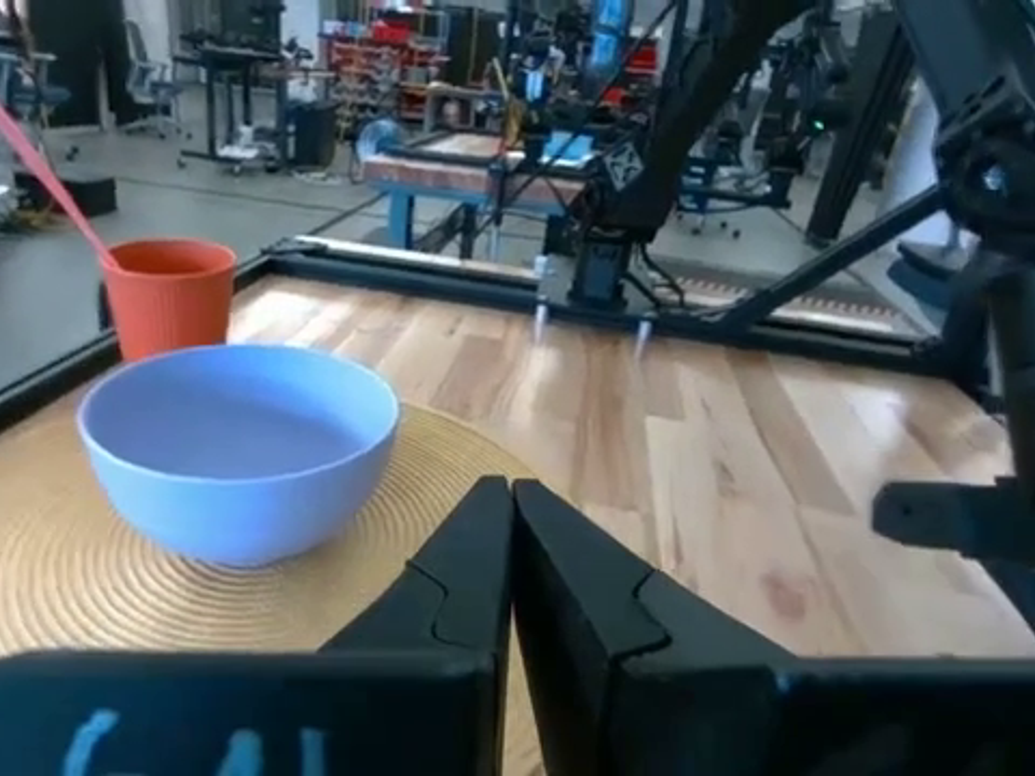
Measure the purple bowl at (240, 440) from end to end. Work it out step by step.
Physical size ≈ 12.8 cm
Endpoints: (85, 448), (389, 462)
Size in pixels = √((389 - 85)² + (462 - 448)²) = 304 px
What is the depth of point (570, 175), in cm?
174.7
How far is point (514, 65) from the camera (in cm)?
190.5
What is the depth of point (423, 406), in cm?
53.1
